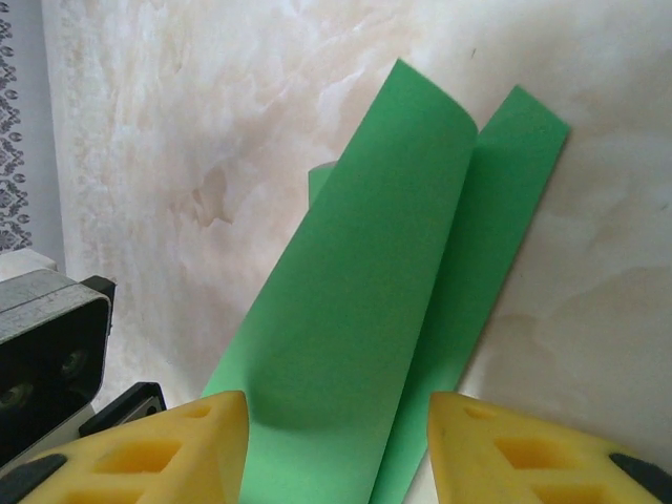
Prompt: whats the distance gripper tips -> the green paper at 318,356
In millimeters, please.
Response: The gap between the jaw tips and the green paper at 318,356 is about 16 mm.

